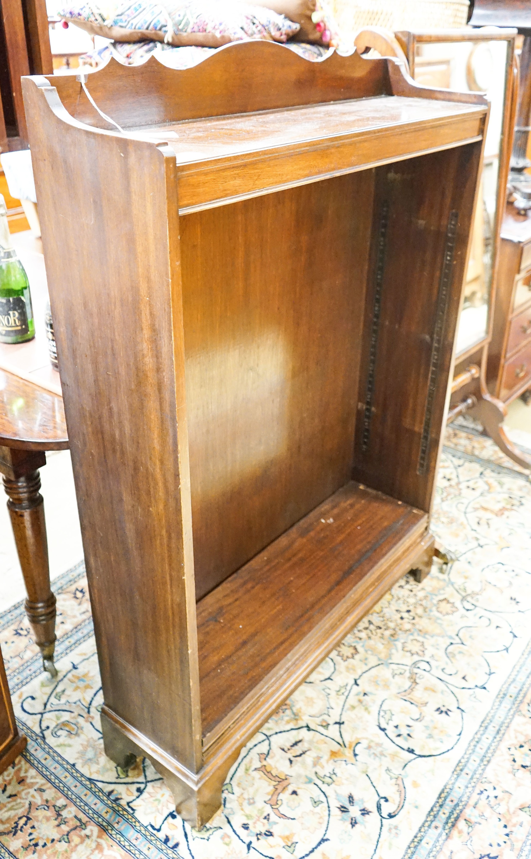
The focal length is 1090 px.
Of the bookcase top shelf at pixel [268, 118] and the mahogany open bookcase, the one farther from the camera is the mahogany open bookcase.
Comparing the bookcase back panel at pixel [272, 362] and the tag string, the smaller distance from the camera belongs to the tag string.
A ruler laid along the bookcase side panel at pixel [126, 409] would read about 1.03 m.
